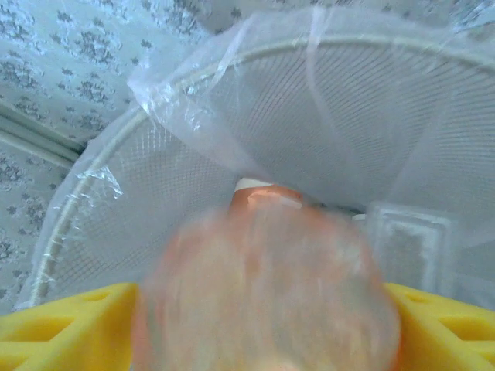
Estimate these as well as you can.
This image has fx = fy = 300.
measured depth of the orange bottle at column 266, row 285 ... 7.1 cm.
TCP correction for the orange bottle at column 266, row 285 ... Right: 0.2 cm and up: 2.0 cm.
